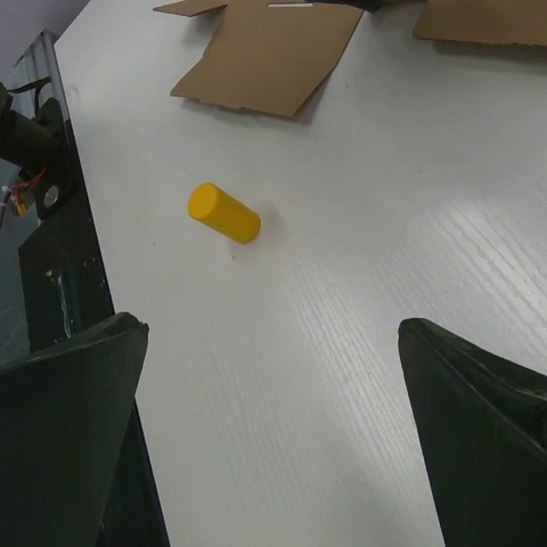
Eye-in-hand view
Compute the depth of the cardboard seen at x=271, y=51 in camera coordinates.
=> Roughly 42.3 cm.
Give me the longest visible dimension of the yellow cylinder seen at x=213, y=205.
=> 6.2 cm.
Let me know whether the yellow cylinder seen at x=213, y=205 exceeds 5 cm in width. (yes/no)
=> no
